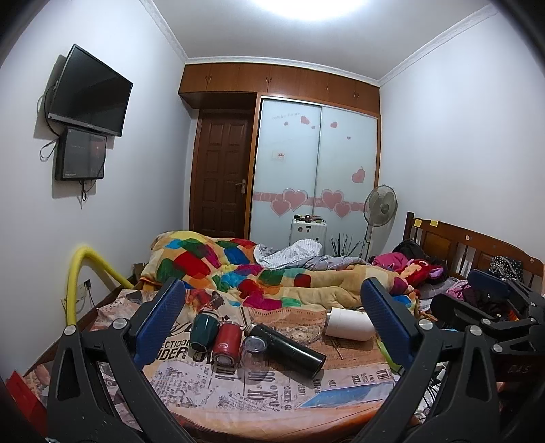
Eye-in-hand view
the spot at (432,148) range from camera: 1335 millimetres
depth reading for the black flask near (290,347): 405 millimetres
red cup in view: yep
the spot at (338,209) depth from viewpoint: 2395 millimetres
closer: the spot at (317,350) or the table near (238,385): the table near (238,385)
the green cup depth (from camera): 434 millimetres
